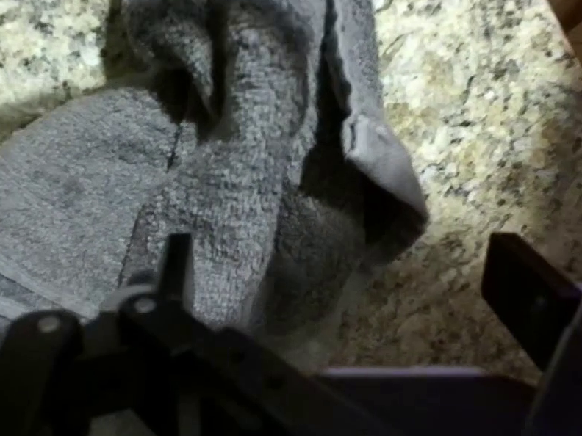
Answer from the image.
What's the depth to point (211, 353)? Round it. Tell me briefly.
Along the camera's viewing axis, point (211, 353) is 9 cm out.
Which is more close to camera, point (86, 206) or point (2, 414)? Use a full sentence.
In this photo, of point (86, 206) and point (2, 414), the one closer to the camera is point (2, 414).
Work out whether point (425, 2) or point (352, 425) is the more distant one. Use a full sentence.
Of point (425, 2) and point (352, 425), the camera is farther from point (425, 2).
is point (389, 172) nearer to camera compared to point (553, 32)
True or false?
true
